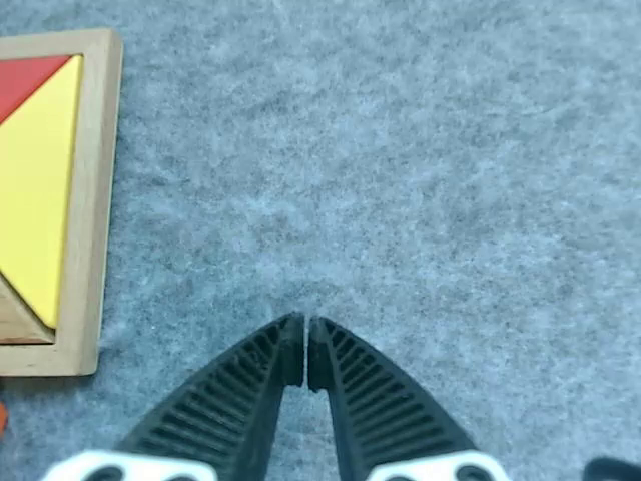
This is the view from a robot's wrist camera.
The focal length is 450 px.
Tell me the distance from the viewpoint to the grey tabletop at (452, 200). 14.4 centimetres
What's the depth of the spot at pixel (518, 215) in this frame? 14.1 centimetres
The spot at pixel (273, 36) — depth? 16.2 centimetres
